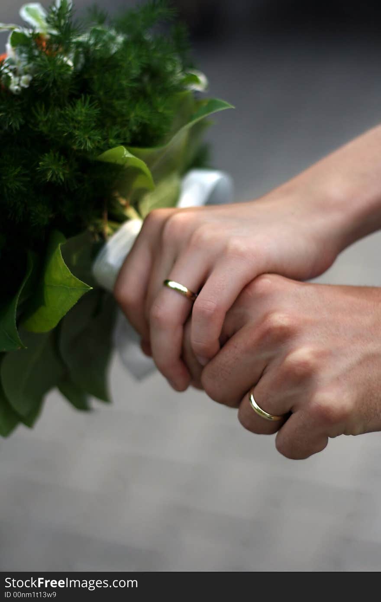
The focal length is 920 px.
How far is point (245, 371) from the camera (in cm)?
52.0
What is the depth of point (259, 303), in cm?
52.2
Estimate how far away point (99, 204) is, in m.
0.545
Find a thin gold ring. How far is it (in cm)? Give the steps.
Pixel: (262, 411)
Opposite edges: (249, 399), (276, 421)
Apparent size = sqrt((276 - 249)**2 + (421 - 399)**2) = 35 px
Physical size ~ 1.9 cm
Distance = focal length * physical size / apparent size = 920 * 1.9 / 35 = 49.9 cm
